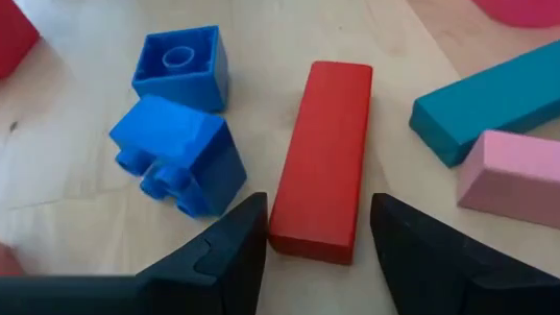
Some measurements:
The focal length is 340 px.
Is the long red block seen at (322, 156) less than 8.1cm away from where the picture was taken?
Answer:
No.
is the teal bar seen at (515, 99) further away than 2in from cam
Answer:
Yes.
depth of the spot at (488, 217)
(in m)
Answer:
Roughly 0.104m from the viewpoint.
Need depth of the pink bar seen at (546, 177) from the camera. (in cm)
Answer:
8.6cm from the camera.
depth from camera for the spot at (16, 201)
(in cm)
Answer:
The spot at (16, 201) sits about 13.0cm away.
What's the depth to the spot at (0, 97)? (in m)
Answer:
I'd say 0.169m.
